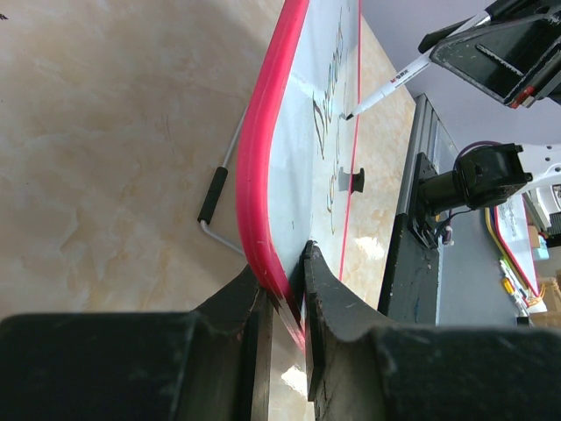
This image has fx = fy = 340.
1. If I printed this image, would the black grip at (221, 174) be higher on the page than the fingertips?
Yes.
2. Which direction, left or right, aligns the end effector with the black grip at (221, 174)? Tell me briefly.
Left for the black grip at (221, 174).
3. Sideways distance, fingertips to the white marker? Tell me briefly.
Roughly 15.0 cm to the right for the white marker.
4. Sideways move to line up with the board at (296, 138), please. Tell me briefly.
It's 0.3 cm to the right.
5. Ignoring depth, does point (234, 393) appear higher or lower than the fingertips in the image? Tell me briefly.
In the image, point (234, 393) appears lower than the fingertips.
